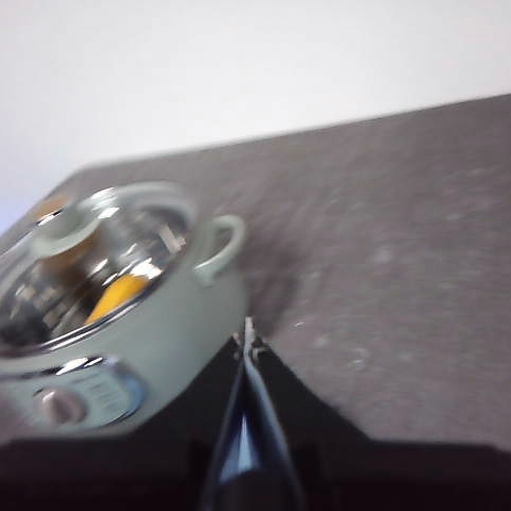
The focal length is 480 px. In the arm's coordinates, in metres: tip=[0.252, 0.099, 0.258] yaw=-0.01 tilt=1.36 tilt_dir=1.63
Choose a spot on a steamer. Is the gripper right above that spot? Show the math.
Steamer: at (109, 320)
Spot straight below the gripper: below the picture
Error right in the picture ≈ -0.142 m
Error up in the picture ≈ 0.176 m
Picture right, in the arm's axes = (cos(yaw), sin(yaw)) = (cos(-0.01), sin(-0.01)) = (1.000, -0.010)
Picture up, in the arm's axes = (-sin(yaw), cos(yaw)) = (0.010, 1.000)
Move = error right · picture right + error up · picture up = -0.142 · (1.000, -0.010) + 0.176 · (0.010, 1.000) = (-0.140, 0.177) m
Goal = tip + move = (0.252, 0.099) + (-0.140, 0.177) = (0.112, 0.276) m
Length of the move = √((-0.140)² + 0.177²) = 0.226 m
Lined up (within 0.02 m)? 0.226 ≥ 0.02, so no
